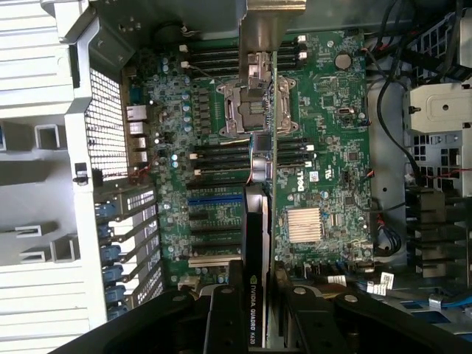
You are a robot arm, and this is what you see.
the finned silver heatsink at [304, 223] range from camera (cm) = 38.4
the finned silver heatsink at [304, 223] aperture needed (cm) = 4.2
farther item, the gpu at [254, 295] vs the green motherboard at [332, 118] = green motherboard
